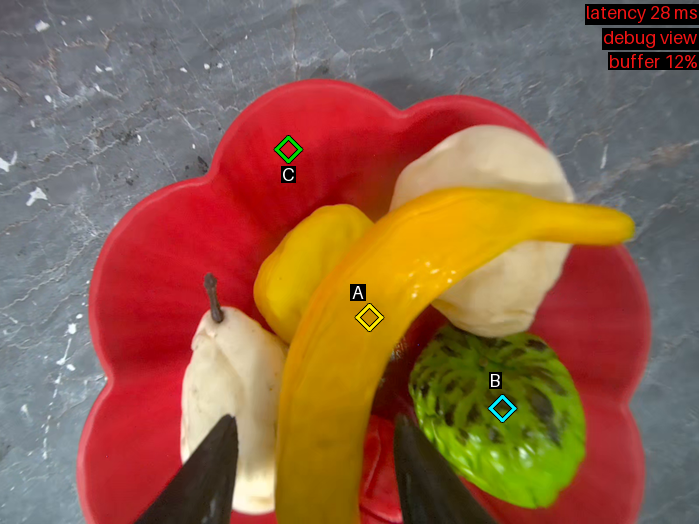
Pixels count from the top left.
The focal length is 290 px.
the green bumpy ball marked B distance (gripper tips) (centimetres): 7.3
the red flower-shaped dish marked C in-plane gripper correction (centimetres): 1.2 to the left; 6.9 up
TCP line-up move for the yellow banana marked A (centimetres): 1.6 to the right; 3.7 up
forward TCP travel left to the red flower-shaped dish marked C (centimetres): 8.3
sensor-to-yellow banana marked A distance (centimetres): 8.2
